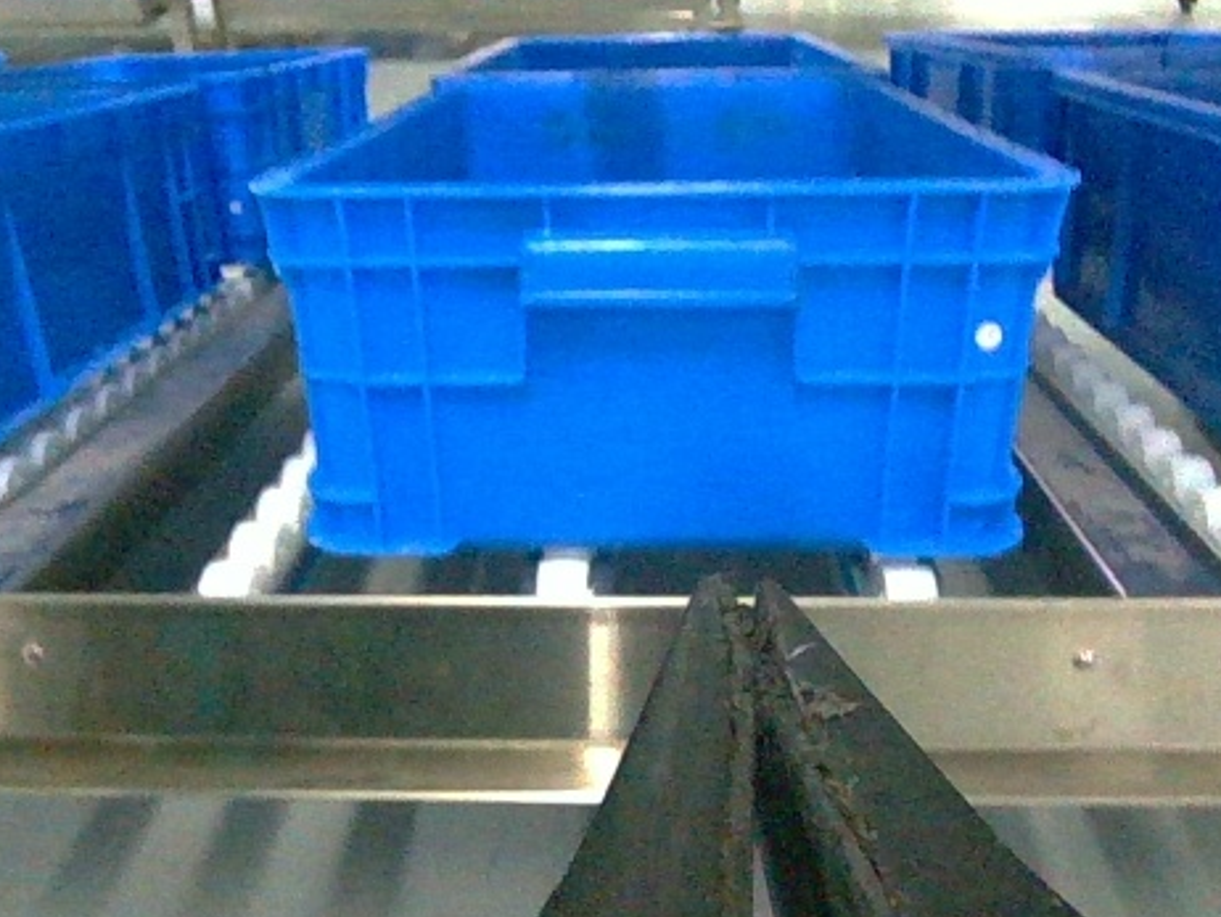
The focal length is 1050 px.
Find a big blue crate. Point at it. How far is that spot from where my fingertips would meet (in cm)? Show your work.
Where the fingertips would meet: pixel (700, 651), depth ≈ 10.1 cm
Big blue crate: pixel (667, 305), depth ≈ 39.0 cm
Forward = object depth - fingertip depth = 39.0 - 10.1 = 28.9 cm
Right of the fingertips ≈ 1.3 cm
Down from the fingertips ≈ -6.3 cm
Straight-line distance = sqrt(forward^2 + right^2 + down^2) = sqrt(28.9^2 + 1.3^2 + (-6.3)^2) = 29.6 cm
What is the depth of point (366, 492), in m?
0.451
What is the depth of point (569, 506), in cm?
45.0
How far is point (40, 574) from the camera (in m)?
0.452
